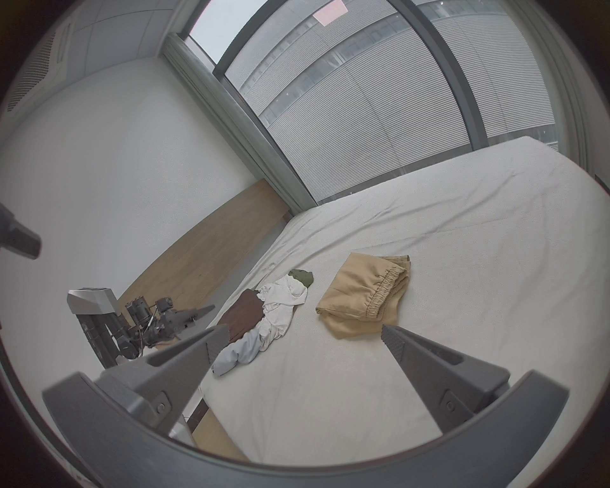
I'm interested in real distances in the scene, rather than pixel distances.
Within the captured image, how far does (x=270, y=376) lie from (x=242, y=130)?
1.556 m

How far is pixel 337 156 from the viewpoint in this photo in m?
1.154

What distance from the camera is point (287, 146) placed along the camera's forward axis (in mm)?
1277

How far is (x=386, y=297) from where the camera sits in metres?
0.343

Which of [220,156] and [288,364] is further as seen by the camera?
[220,156]

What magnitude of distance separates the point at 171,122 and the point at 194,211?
2.693ft

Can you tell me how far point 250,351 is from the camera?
49.4 centimetres

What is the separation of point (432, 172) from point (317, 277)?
2.773 feet

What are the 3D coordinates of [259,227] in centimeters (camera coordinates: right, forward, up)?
(-36.1, 130.1, 13.5)

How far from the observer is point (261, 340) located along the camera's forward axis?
1.686ft

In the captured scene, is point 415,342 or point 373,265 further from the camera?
point 373,265

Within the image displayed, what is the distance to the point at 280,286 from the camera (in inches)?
26.07

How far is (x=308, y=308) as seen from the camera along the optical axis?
1.786ft

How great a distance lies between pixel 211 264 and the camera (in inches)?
38.76

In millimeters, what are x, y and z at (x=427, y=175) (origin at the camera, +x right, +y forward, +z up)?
(673, 734, 378)

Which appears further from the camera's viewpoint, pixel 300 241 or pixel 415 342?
pixel 300 241

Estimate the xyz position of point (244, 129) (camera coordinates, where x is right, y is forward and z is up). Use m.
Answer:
(-0.488, 1.122, 0.930)

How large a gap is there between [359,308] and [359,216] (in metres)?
0.586

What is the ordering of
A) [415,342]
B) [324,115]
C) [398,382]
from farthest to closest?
[324,115] > [398,382] > [415,342]

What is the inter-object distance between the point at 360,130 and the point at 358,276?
3.432 feet

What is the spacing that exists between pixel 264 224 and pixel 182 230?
2.041 ft

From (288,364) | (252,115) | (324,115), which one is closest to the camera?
(288,364)

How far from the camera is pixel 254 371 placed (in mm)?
441
